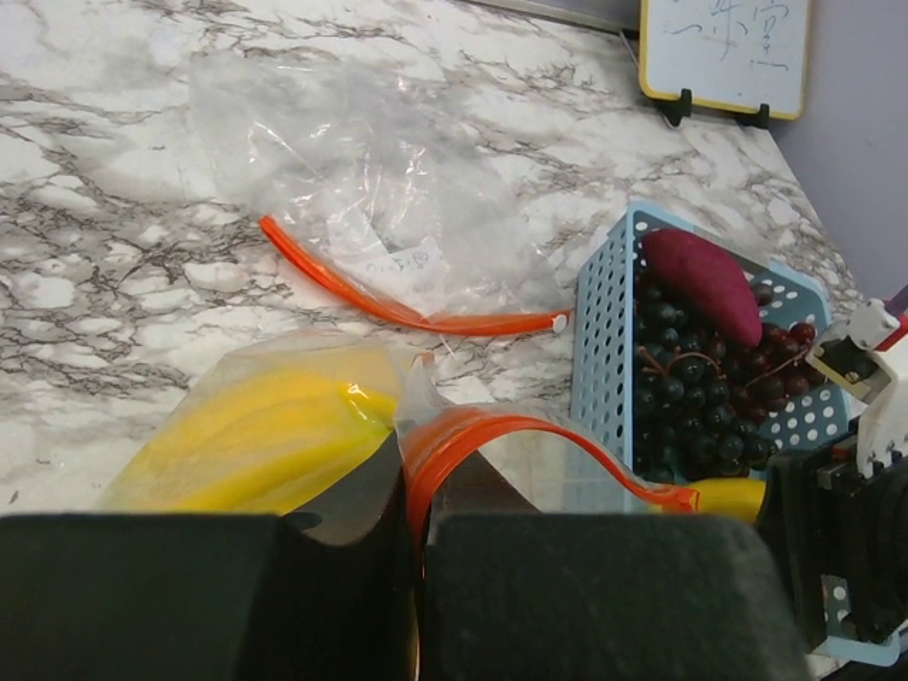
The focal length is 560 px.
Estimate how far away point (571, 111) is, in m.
0.593
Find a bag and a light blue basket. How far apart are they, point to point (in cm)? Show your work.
Bag: at (361, 169), depth ≈ 44.7 cm
Light blue basket: at (815, 417), depth ≈ 43.9 cm
Offset across the image ≈ 41.4 cm
Depth offset = 44.7 - 43.9 = 0.8 cm
Distance = √(offset across the image² + depth offset²) = √(41.4² + 0.8²) = 41.4 cm
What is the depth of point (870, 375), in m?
0.267
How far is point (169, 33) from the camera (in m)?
0.432
